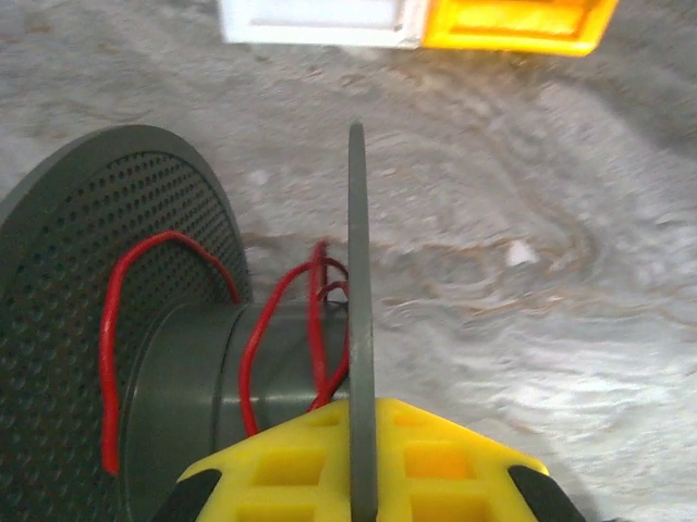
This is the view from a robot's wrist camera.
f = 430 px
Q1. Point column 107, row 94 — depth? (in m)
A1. 0.264

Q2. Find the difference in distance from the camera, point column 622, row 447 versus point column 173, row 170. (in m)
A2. 0.127

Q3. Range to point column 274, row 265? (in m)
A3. 0.263

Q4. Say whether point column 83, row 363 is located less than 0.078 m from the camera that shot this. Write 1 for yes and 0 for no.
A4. 0

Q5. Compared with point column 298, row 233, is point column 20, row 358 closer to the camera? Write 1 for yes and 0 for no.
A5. 1

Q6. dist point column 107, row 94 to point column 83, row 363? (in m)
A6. 0.223

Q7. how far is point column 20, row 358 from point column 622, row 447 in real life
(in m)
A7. 0.325

